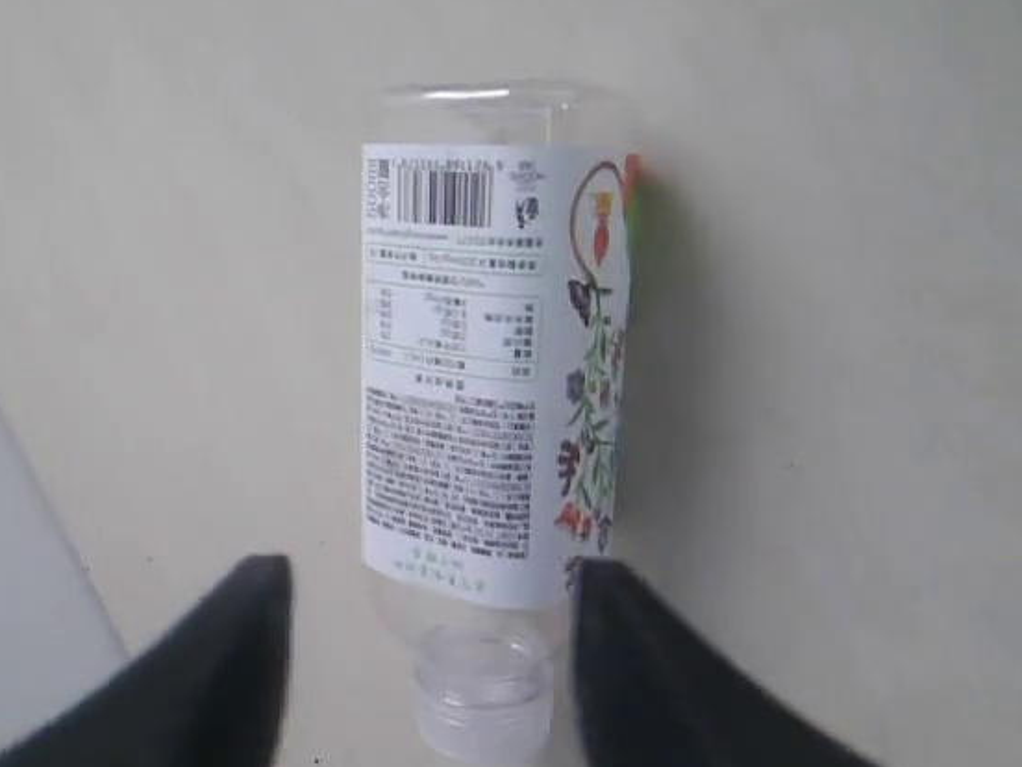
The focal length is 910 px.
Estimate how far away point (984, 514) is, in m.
0.218
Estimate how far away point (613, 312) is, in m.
0.228
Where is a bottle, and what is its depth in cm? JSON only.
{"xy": [489, 388], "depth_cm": 21.1}
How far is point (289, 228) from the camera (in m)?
0.311
